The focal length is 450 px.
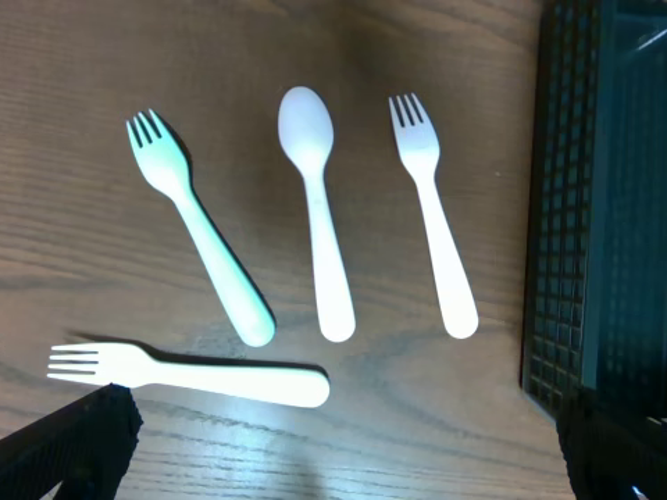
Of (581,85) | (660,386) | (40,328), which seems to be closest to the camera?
(581,85)

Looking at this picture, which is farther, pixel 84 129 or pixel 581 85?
pixel 84 129

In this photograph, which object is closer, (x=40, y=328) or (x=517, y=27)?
(x=40, y=328)

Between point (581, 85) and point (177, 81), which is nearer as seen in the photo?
point (581, 85)

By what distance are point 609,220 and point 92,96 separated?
338 mm

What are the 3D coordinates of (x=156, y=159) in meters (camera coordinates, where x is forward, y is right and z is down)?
(0.268, -0.105, -0.054)

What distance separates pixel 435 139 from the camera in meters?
0.284

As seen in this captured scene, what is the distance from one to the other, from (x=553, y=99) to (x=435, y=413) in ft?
0.684

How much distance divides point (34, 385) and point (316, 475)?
0.177 metres

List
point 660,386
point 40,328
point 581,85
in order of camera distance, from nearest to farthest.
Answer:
point 581,85 < point 40,328 < point 660,386

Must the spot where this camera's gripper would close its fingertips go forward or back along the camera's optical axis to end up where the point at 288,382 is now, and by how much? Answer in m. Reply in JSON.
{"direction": "forward", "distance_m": 0.181}

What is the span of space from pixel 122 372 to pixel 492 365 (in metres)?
0.229

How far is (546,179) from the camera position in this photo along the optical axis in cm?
27.3

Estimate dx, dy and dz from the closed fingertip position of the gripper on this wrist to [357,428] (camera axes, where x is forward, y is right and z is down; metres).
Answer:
(0.186, 0.014, 0.078)

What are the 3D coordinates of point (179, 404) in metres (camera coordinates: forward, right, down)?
(0.274, -0.093, 0.094)

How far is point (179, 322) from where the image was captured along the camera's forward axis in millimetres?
275

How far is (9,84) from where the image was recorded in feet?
0.893

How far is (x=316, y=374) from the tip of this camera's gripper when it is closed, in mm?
188

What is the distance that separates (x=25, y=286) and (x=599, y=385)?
14.38 inches

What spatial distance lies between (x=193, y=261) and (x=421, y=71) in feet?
0.619

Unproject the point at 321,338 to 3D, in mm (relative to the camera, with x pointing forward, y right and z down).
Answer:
(281, -7, 55)

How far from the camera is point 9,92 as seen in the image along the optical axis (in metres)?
0.272

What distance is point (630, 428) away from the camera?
70 mm

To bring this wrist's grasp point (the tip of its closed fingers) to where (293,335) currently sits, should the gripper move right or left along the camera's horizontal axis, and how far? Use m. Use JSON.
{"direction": "left", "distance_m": 0.025}

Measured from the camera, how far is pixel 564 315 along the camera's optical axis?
24.3 cm

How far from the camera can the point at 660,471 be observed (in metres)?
0.063

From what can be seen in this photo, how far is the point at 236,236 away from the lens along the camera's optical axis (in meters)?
0.279
